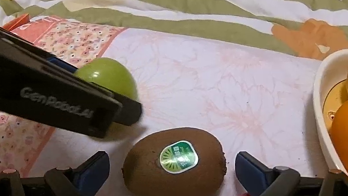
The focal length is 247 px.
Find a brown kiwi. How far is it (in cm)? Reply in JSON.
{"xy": [174, 173], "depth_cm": 13.2}
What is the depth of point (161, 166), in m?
0.134
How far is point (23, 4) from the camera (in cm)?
75.1
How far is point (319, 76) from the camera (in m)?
0.177
